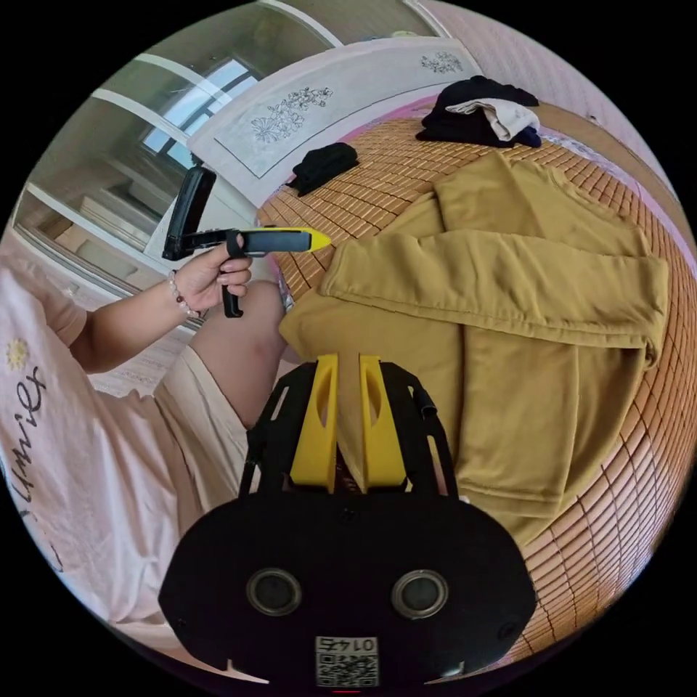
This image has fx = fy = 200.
So how far is the surface at x=380, y=189 from the surface at x=510, y=292? (Unit: centimeters) Return JSON. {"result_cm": 37.8}
I'd like the distance from the camera to the surface at x=522, y=346. (Unit: centimeters) Return JSON. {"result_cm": 16.8}
How far away does the surface at x=380, y=189 sit from the point where this was shot? (Unit: centimeters) Return JSON. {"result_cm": 37.1}
So is the surface at x=372, y=303 further from the camera than 40 centimeters, would you say? Return JSON. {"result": false}
What's the length of the vector from the surface at x=494, y=459 to the surface at x=446, y=396? (Unit: centimeters) Return JSON. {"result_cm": 8.4}
At what distance from the camera does the surface at x=446, y=396 appear? (Unit: centimeters) Return JSON. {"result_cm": 20.2}
